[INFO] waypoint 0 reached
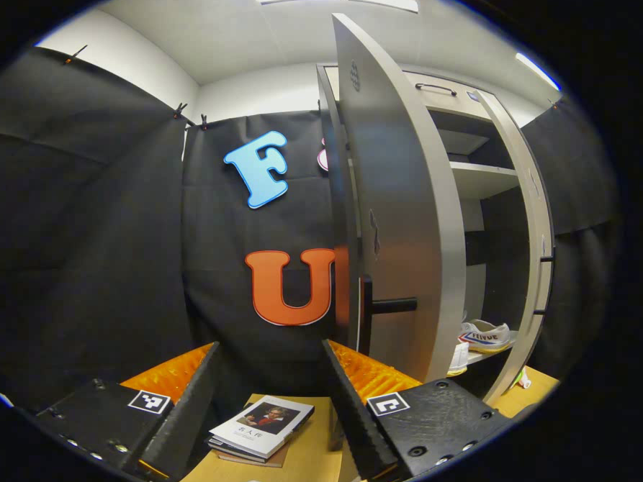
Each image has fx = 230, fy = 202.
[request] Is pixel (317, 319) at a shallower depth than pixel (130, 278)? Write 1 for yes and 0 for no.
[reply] 0
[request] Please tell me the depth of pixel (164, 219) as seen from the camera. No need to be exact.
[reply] 675 millimetres
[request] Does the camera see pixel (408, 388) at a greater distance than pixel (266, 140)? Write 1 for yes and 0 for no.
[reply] 0
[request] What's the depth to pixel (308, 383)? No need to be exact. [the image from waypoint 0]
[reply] 769 millimetres
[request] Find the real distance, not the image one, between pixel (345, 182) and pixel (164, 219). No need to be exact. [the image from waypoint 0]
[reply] 675 millimetres
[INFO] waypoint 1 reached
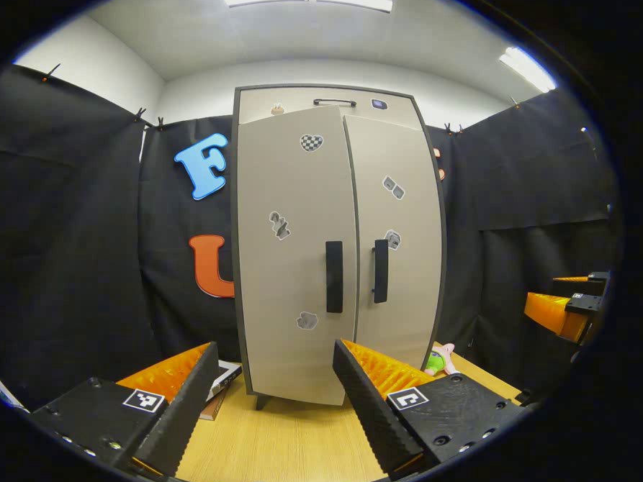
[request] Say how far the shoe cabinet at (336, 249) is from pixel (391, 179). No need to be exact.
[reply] 200 millimetres
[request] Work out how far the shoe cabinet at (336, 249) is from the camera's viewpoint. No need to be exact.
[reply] 396 millimetres
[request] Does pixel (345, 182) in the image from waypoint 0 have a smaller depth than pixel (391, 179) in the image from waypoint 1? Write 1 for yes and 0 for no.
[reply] 1
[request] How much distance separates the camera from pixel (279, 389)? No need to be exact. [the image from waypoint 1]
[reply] 449 millimetres
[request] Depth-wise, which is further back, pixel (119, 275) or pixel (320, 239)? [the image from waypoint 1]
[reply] pixel (119, 275)
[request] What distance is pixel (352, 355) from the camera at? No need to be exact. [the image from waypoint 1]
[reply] 120 millimetres
